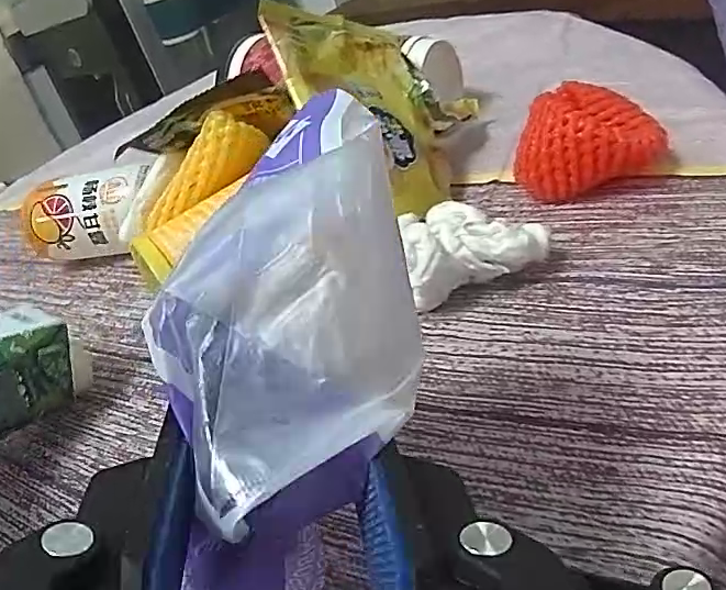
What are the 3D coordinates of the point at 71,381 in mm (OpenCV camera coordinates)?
(-140, 44, 306)

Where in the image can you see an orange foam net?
(592,142)

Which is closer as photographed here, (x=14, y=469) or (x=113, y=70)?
(x=14, y=469)

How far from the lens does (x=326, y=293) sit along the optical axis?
0.107 m

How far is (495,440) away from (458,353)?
50 millimetres

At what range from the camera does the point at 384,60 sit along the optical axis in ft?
1.192

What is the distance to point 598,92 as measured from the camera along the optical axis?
12.77 inches

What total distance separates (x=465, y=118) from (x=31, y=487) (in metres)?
0.331

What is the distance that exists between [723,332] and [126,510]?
0.728 feet

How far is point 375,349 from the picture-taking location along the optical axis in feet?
0.347

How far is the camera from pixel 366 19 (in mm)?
846

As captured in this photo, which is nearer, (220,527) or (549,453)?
(220,527)

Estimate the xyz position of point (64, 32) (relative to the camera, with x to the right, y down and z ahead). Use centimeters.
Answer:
(-46.6, -41.4, 93.5)

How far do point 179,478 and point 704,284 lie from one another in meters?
0.232

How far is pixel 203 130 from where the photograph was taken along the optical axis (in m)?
0.319

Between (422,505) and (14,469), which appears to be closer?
(422,505)

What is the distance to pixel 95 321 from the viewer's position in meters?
0.393

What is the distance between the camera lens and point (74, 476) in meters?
0.282
